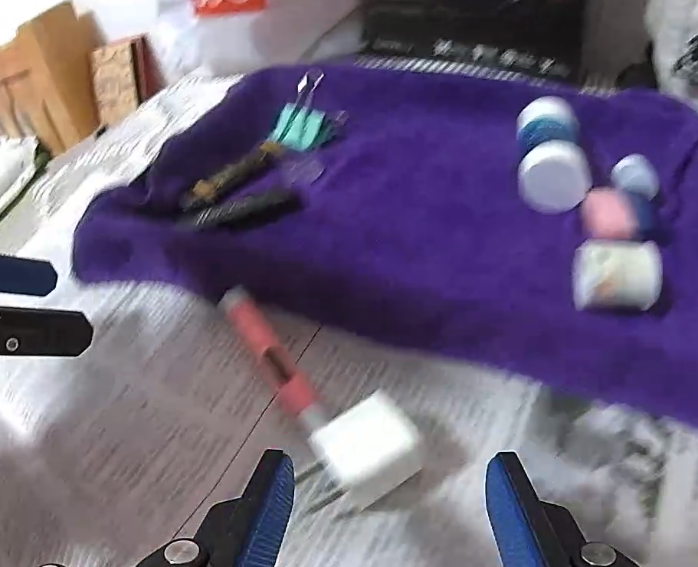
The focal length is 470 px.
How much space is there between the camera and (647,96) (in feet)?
0.864

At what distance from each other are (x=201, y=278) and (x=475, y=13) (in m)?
0.329

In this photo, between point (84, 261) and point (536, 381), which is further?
point (84, 261)

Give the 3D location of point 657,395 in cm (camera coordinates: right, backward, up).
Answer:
(11.6, -14.7, -4.0)

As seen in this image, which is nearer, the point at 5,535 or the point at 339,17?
the point at 5,535

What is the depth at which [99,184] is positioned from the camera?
354 mm

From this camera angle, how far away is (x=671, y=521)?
12.5 cm

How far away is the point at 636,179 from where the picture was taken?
224 millimetres

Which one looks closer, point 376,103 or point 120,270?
point 120,270

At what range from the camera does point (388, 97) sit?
333 millimetres

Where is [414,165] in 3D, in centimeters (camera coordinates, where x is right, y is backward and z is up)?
(3.9, -28.5, 7.3)

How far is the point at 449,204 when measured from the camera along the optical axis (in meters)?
0.254

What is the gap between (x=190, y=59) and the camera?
46.4cm

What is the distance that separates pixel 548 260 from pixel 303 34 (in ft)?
1.123

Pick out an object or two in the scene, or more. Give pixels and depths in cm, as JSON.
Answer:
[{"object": "teal binder clip", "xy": [299, 126], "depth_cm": 31.6}, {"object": "labelled white jar", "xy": [617, 276], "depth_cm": 17.2}, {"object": "pink-capped jar", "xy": [611, 211], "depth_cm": 21.0}, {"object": "purple towel", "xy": [420, 234], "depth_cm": 23.9}, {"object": "white plug adapter", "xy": [370, 448], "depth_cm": 14.4}, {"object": "black bar", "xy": [247, 211], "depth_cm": 25.8}]

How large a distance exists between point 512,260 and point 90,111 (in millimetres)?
914

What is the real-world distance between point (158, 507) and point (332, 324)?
107 millimetres

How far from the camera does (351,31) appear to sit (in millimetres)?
437
